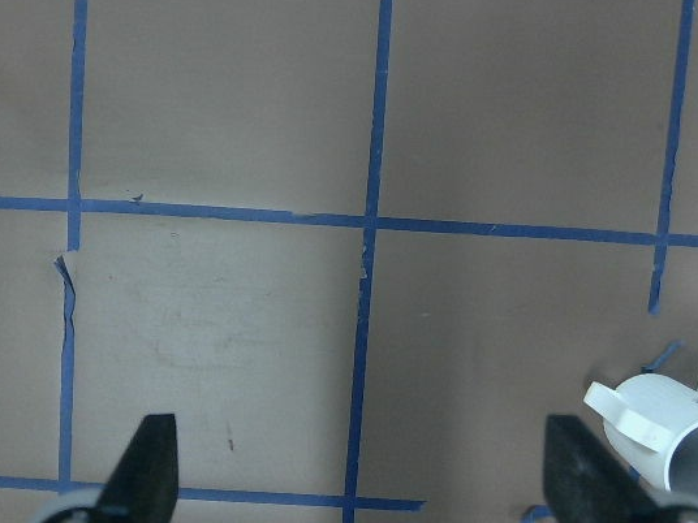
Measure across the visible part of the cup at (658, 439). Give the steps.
Real size ≈ 8.1 cm
Opposite edges: (644, 478), (679, 382)
Size in the image = √((679 − 644)² + (478 − 382)²) = 102 px
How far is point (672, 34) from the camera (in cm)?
48.2
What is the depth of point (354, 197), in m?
0.490
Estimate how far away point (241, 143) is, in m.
0.486
